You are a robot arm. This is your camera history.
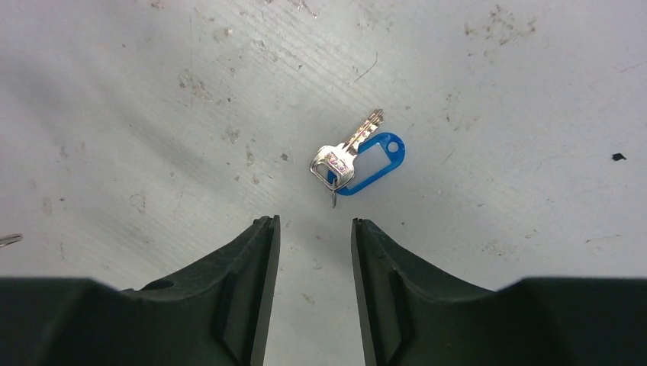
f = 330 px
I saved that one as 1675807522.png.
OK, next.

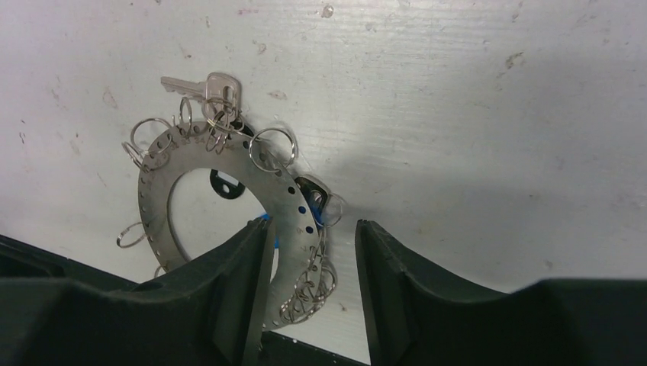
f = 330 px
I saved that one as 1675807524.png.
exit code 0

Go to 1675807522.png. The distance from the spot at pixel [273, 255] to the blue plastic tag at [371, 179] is 3 in.
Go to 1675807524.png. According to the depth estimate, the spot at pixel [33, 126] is 10 in from the camera.
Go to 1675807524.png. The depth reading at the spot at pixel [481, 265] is 6 in.
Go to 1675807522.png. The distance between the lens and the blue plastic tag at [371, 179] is 8 in.
